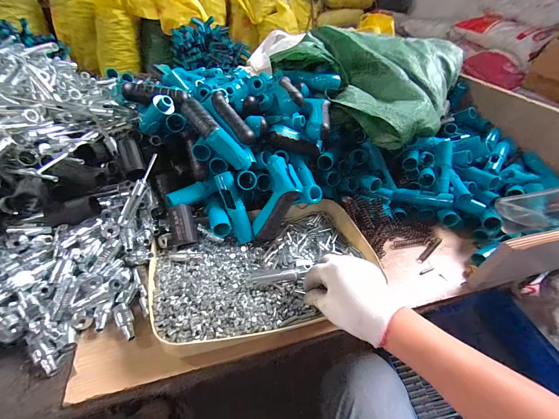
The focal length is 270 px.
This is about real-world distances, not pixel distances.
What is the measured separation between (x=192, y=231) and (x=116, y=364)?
0.617ft

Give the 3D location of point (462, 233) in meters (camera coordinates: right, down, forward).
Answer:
(0.358, 0.048, 0.522)

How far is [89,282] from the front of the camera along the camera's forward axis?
35.4cm

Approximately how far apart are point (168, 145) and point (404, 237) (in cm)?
47.2

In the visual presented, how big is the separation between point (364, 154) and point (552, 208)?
14.07 inches

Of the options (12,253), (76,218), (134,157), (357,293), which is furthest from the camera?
(134,157)

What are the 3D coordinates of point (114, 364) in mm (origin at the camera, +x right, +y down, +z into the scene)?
(-200, 189, 325)

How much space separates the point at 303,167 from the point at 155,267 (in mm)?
302

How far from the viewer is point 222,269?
395mm

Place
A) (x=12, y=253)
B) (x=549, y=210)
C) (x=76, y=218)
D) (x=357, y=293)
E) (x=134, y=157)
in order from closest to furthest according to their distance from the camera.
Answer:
(x=357, y=293) < (x=12, y=253) < (x=76, y=218) < (x=134, y=157) < (x=549, y=210)

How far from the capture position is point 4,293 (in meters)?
0.325

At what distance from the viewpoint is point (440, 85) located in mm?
710

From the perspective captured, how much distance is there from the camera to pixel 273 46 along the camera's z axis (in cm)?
171.9

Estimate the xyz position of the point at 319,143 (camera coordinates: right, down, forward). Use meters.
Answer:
(0.077, -0.126, 0.509)

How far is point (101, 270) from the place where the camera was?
1.220 feet

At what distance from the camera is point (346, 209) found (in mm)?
501

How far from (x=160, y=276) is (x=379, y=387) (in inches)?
15.49

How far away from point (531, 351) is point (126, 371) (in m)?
0.683

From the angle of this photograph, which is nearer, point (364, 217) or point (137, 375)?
point (137, 375)

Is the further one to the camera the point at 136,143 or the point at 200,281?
the point at 136,143

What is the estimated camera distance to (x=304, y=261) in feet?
1.366

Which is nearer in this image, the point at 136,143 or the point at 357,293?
the point at 357,293

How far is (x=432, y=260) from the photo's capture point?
489 mm
